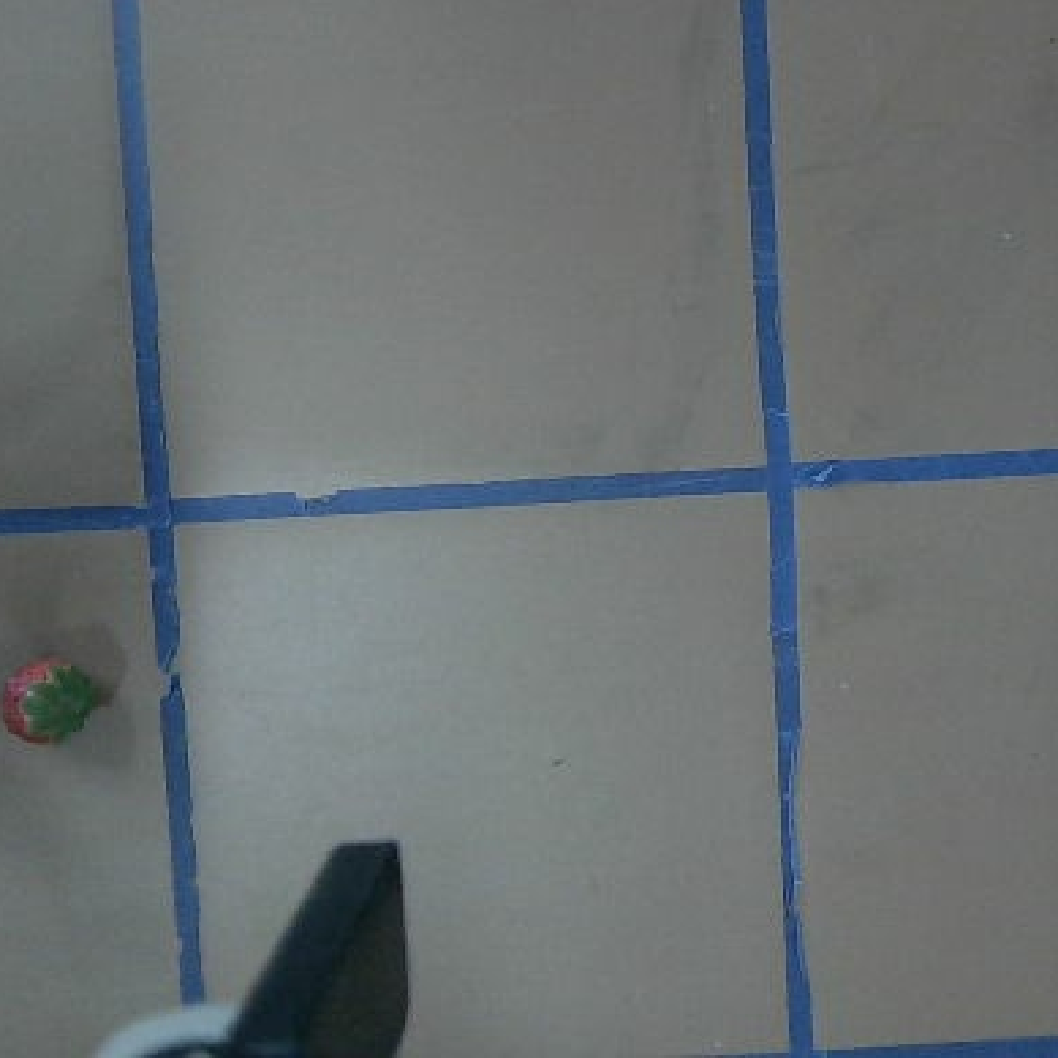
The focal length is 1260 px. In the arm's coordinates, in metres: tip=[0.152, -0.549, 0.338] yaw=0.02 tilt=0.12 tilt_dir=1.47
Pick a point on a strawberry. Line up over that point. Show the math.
Strawberry: at (47, 697)
Going straight down, the gripper lands at: (714, 566)
Gap right in the picture ≈ -0.250 m
Gap up in the picture ≈ -0.041 m
Picture right, in the arm's axes = (cos(yaw), sin(yaw)) = (cos(0.02), sin(0.02)) = (1.000, 0.020)
Picture up, in the arm's axes = (-sin(yaw), cos(yaw)) = (-0.020, 1.000)
Move = gap right · picture right + gap up · picture up = -0.250 · (1.000, 0.020) + (-0.041) · (-0.020, 1.000) = (-0.249, -0.046) m
Target = tip + move = (0.152, -0.549) + (-0.249, -0.046) = (-0.097, -0.595) m
Length of the move = √((-0.249)² + (-0.046)²) = 0.253 m
Lined up to begin with (within 0.02 m)? 0.253 ≥ 0.02, so no
